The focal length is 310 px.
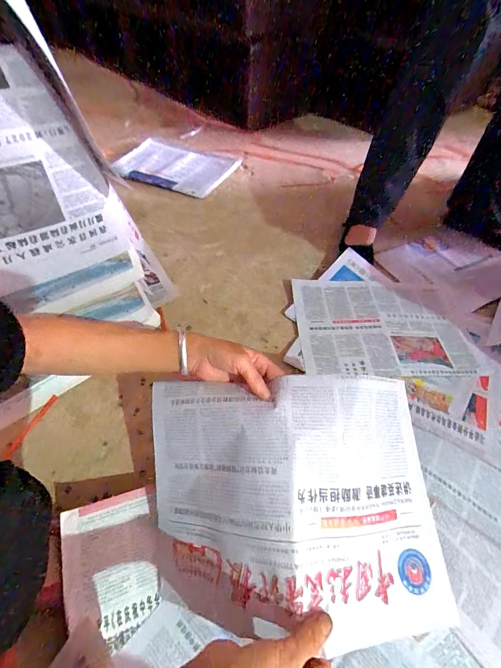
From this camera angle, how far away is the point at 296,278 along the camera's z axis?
787 millimetres

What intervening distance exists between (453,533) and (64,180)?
0.742m

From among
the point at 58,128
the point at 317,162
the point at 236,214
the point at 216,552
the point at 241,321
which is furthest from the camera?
the point at 317,162

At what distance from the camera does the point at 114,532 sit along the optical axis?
1.376ft

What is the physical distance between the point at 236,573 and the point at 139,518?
6.65 inches

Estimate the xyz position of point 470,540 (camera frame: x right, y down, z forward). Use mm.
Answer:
(312, 293, 438)

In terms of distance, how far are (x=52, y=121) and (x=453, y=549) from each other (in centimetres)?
78.4

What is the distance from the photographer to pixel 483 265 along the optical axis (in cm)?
84.1

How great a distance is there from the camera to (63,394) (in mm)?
572

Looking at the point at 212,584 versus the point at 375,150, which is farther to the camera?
the point at 375,150

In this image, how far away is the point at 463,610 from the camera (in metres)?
0.395

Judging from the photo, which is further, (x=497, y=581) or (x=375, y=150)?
(x=375, y=150)

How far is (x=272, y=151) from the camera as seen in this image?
127.8 centimetres

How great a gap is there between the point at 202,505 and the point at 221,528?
3.6 cm

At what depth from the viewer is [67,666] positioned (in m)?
0.333

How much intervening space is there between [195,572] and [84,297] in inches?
17.39

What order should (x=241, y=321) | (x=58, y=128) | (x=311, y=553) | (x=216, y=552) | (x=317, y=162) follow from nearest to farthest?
(x=311, y=553) < (x=216, y=552) < (x=58, y=128) < (x=241, y=321) < (x=317, y=162)

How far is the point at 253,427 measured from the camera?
368 millimetres

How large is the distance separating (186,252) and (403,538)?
769 millimetres

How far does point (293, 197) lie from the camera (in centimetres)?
104.1

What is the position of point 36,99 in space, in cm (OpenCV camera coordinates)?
(-26.0, -28.5, 37.5)

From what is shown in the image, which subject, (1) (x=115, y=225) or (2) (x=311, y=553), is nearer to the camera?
(2) (x=311, y=553)

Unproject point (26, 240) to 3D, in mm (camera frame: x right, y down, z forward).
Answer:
(-309, -129, 426)
